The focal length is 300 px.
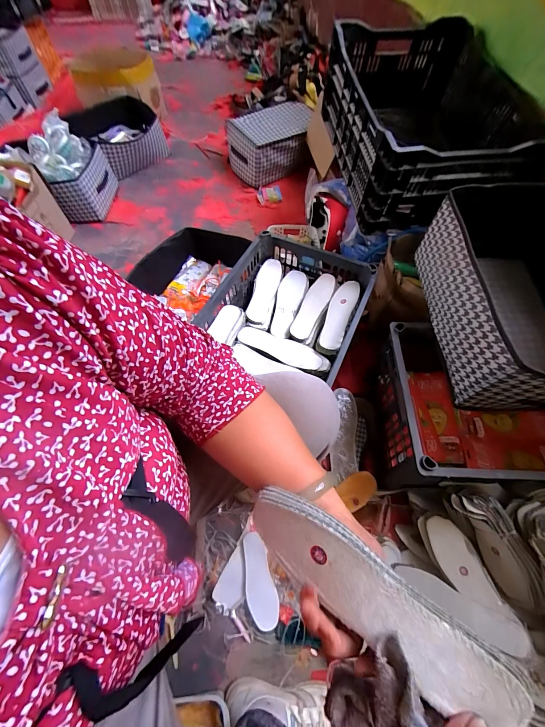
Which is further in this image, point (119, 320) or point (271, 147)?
point (271, 147)

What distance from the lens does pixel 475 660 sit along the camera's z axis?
20.7 cm

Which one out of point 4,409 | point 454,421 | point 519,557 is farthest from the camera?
point 454,421

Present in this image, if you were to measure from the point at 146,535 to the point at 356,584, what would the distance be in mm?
173

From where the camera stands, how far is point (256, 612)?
24.49 inches

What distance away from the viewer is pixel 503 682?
200 millimetres

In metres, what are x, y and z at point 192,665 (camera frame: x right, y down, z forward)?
(-0.163, 0.620, 0.618)

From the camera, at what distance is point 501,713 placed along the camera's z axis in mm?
198

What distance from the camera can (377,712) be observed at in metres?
0.219

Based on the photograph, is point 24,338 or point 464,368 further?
point 464,368

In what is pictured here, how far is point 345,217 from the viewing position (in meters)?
1.020

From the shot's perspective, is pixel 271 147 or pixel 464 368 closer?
pixel 464 368

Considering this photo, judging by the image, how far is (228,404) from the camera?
0.328 metres

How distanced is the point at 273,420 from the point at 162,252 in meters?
0.881

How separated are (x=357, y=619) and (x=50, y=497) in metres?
0.244

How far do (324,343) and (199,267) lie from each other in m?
0.610

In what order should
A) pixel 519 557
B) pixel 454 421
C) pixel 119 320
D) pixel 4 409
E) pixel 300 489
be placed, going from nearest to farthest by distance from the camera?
pixel 4 409, pixel 119 320, pixel 300 489, pixel 519 557, pixel 454 421

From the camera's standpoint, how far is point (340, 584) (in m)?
0.250

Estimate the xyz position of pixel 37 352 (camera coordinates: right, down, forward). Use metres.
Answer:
(-0.142, -0.007, 0.182)

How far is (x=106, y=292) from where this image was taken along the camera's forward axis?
0.733 ft

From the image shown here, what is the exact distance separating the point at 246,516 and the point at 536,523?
1.883ft

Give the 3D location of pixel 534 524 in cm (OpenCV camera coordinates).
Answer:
(47.9, 29.5, 55.1)

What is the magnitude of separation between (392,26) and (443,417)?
1.174 m
